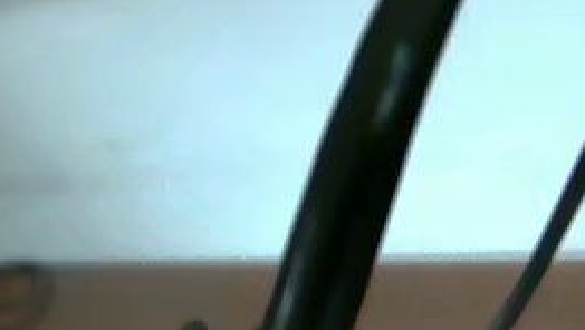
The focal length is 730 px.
Operator: please estimate depth for the surface at (193, 279)
[A] 0.438 m
[B] 0.876 m
[C] 0.219 m
Robot: [B]
Operator: depth of the surface at (530, 181)
[A] 0.697 m
[B] 0.173 m
[C] 0.347 m
[D] 0.086 m
Robot: [A]
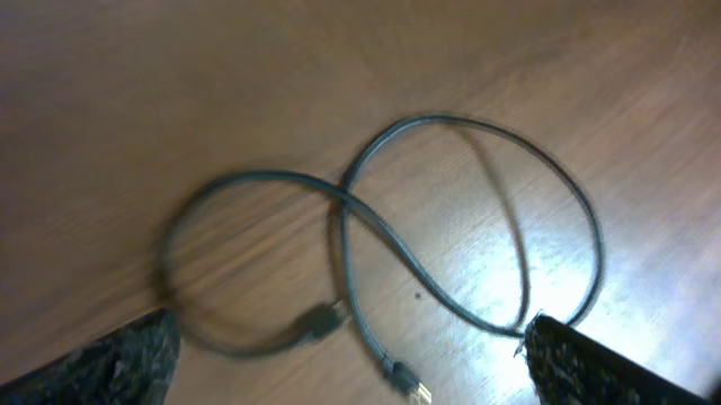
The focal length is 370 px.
Operator: please estimate depth for the surface at (439, 190)
[A] 0.452 m
[B] 0.267 m
Robot: [B]
Operator: depth of the surface at (348, 129)
[A] 0.182 m
[B] 0.256 m
Robot: [B]
